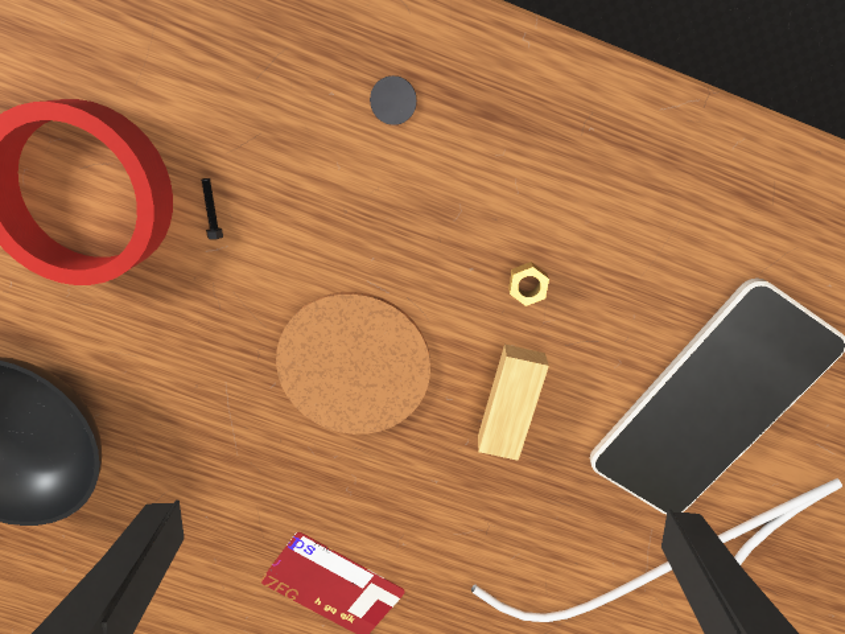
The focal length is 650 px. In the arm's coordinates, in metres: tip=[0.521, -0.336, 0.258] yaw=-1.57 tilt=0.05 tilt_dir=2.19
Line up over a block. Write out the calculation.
Block: pixel (512, 402)
Spot straight below the gripper: (444, 243)
Offset right in the image ≈ 0.041 m
Offset up in the image ≈ -0.087 m
Image right, in the arm's axes = (cos(yaw), sin(yaw)) = (cos(-1.57), sin(-1.57)) = (0.001, -1.000)
Image up, in the arm's axes = (-sin(yaw), cos(yaw)) = (1.000, 0.001)
Move = offset right × image right + offset up × image up = 0.041 × (0.001, -1.000) + (-0.087) × (1.000, 0.001) = (-0.087, -0.041) m
Goal = tip + move = (0.521, -0.336) + (-0.087, -0.041) = (0.434, -0.377) m
Length of the move = √((-0.087)² + (-0.041)²) = 0.096 m
Lined up already (within 0.02 m)? 0.096 ≥ 0.02, so no
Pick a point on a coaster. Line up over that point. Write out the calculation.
Coaster: pixel (353, 362)
Spot straight below the gripper: (444, 243)
Offset right in the image ≈ -0.051 m
Offset up in the image ≈ -0.072 m
Image right, in the arm's axes = (cos(yaw), sin(yaw)) = (cos(-1.57), sin(-1.57)) = (0.001, -1.000)
Image up, in the arm's axes = (-sin(yaw), cos(yaw)) = (1.000, 0.001)
Move = offset right × image right + offset up × image up = -0.051 × (0.001, -1.000) + (-0.072) × (1.000, 0.001) = (-0.072, 0.051) m
Goal = tip + move = (0.521, -0.336) + (-0.072, 0.051) = (0.449, -0.285) m
Length of the move = √((-0.072)² + 0.051²) = 0.088 m
Lined up already (within 0.02 m)? 0.088 ≥ 0.02, so no
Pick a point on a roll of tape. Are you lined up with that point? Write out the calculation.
Roll of tape: pixel (135, 160)
Spot straight below the gripper: (444, 243)
Offset right in the image ≈ -0.153 m
Offset up in the image ≈ 0.043 m
Image right, in the arm's axes = (cos(yaw), sin(yaw)) = (cos(-1.57), sin(-1.57)) = (0.001, -1.000)
Image up, in the arm's axes = (-sin(yaw), cos(yaw)) = (1.000, 0.001)
Move = offset right × image right + offset up × image up = -0.153 × (0.001, -1.000) + 0.043 × (1.000, 0.001) = (0.043, 0.153) m
Goal = tip + move = (0.521, -0.336) + (0.043, 0.153) = (0.564, -0.183) m
Length of the move = √(0.043² + 0.153²) = 0.159 m
Lined up (within 0.02 m)? 0.159 ≥ 0.02, so no
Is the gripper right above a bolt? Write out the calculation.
Bolt: pixel (210, 210)
Spot straight below the gripper: (444, 243)
Offset right in the image ≈ -0.125 m
Offset up in the image ≈ 0.015 m
Image right, in the arm's axes = (cos(yaw), sin(yaw)) = (cos(-1.57), sin(-1.57)) = (0.001, -1.000)
Image up, in the arm's axes = (-sin(yaw), cos(yaw)) = (1.000, 0.001)
Move = offset right × image right + offset up × image up = -0.125 × (0.001, -1.000) + 0.015 × (1.000, 0.001) = (0.015, 0.125) m
Goal = tip + move = (0.521, -0.336) + (0.015, 0.125) = (0.536, -0.211) m
Length of the move = √(0.015² + 0.125²) = 0.126 m
Lined up (within 0.02 m)? 0.126 ≥ 0.02, so no
